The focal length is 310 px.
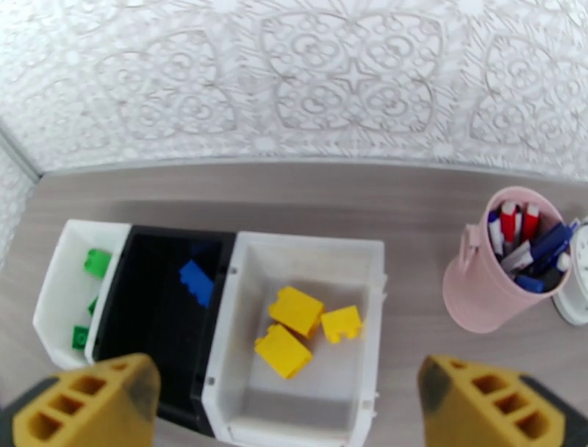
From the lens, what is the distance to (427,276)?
290mm

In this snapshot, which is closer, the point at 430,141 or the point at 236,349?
the point at 236,349

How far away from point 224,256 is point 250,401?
139 millimetres

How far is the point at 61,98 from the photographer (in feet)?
1.158

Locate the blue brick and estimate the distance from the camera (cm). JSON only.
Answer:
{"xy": [194, 282], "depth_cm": 28.9}

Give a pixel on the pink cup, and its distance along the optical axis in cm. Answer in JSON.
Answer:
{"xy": [481, 301], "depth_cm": 20.9}

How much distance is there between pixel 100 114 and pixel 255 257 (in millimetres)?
359

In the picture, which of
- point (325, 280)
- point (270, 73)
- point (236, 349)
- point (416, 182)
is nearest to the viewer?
point (236, 349)

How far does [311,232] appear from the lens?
1.108 feet

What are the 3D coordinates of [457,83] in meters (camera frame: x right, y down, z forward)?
(0.186, -0.159, 0.275)

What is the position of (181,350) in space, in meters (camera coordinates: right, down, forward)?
(-0.114, 0.129, 0.287)

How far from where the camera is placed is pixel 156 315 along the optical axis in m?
0.309

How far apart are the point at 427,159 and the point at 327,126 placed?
0.480ft

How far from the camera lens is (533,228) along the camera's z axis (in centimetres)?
19.9

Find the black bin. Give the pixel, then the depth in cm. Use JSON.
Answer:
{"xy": [147, 316], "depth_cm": 29.5}

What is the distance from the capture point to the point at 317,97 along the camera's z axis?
13.19 inches

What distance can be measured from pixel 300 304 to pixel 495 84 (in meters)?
0.320

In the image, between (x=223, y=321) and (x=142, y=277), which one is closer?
(x=223, y=321)

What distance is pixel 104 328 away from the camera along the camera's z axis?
22.9 centimetres

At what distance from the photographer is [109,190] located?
0.432 metres
